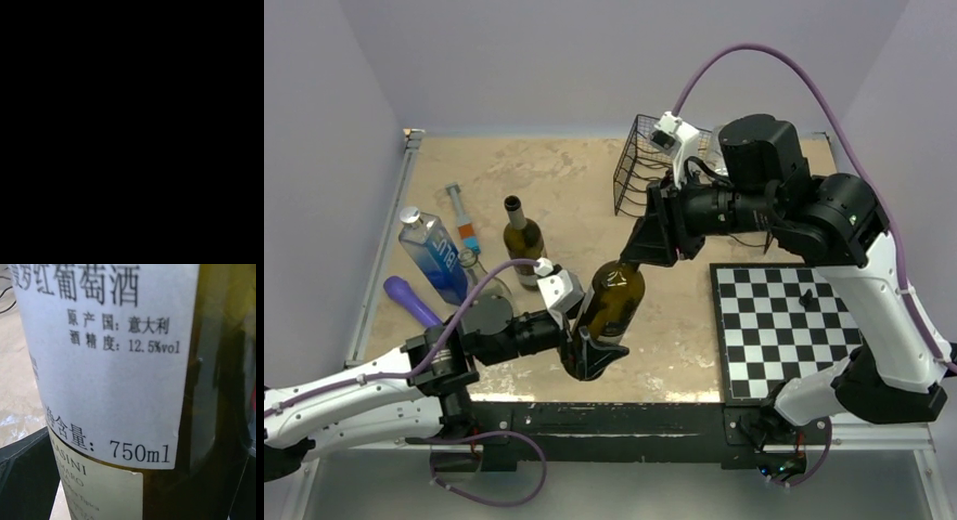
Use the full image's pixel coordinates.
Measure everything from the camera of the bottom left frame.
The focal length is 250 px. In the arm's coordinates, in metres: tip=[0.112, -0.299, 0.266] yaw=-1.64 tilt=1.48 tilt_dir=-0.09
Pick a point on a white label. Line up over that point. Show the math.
White label: pixel (107, 348)
Where the gripper would land: (103, 504)
Gap right in the picture ≈ -0.025 m
Gap up in the picture ≈ -0.033 m (measured in the arm's xy plane; from this camera angle, the point appears above the landing spot)
Picture right, in the arm's axes = (cos(yaw), sin(yaw)) = (cos(-1.64), sin(-1.64)) = (-0.069, -0.998)
Picture up, in the arm's axes = (-sin(yaw), cos(yaw)) = (0.998, -0.069)
Move = gap right · picture right + gap up · picture up = -0.025 · (-0.069, -0.998) + (-0.033) · (0.998, -0.069) = (-0.031, 0.027) m
Target = tip + move = (0.112, -0.299) + (-0.031, 0.027) = (0.081, -0.272) m
Length of the move = √((-0.031)² + 0.027²) = 0.041 m
Already lined up (within 0.02 m)? 0.041 ≥ 0.02, so no
